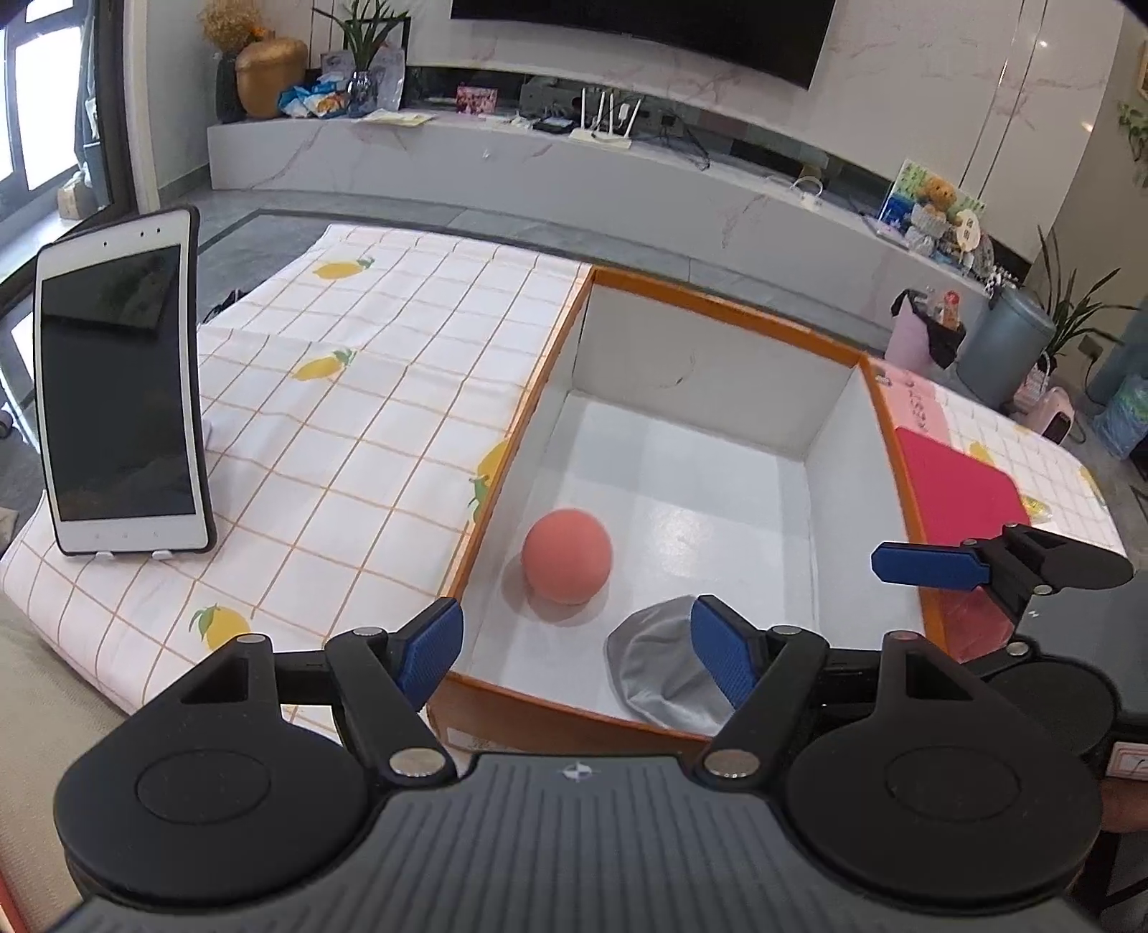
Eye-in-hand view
1. How wide should I open the fingers to get around the salmon-pink soft ball?
A: 4.9 centimetres
B: 7.2 centimetres
C: 10.7 centimetres
A
2. Order the lemon-print tablecloth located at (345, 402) and the crumpled grey soft pouch by distance to the camera: which is closest?
A: the crumpled grey soft pouch
B: the lemon-print tablecloth
A
3. The orange-rimmed white box or the tablet: which one is farther away from the camera?
A: the orange-rimmed white box
B: the tablet
A
4. Give me the depth of the red mat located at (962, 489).
A: 26.1 centimetres
B: 189.8 centimetres
C: 98.0 centimetres
D: 50.6 centimetres
A
5. How far does the salmon-pink soft ball lie from the point of view of this shot?
A: 51.5 centimetres
B: 27.2 centimetres
B
